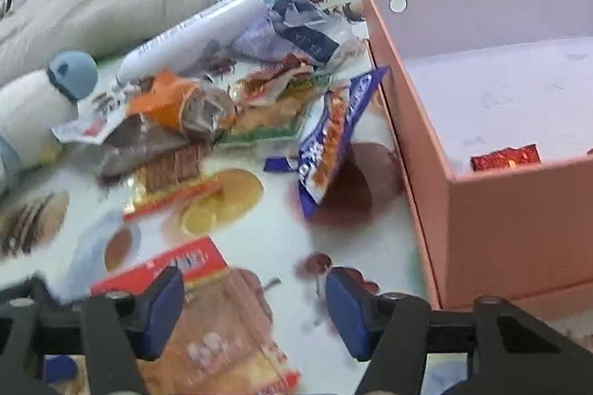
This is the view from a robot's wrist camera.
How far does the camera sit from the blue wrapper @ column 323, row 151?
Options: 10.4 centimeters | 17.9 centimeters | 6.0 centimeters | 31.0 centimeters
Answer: 31.0 centimeters
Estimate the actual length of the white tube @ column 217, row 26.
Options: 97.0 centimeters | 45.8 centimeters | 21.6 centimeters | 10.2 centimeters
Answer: 21.6 centimeters
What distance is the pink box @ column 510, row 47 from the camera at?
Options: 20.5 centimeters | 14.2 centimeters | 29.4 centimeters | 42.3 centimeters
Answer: 42.3 centimeters
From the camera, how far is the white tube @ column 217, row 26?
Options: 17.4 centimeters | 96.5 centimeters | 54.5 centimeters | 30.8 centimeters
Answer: 54.5 centimeters
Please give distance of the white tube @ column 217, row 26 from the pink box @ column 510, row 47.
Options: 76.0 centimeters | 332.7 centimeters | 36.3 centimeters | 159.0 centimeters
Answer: 36.3 centimeters
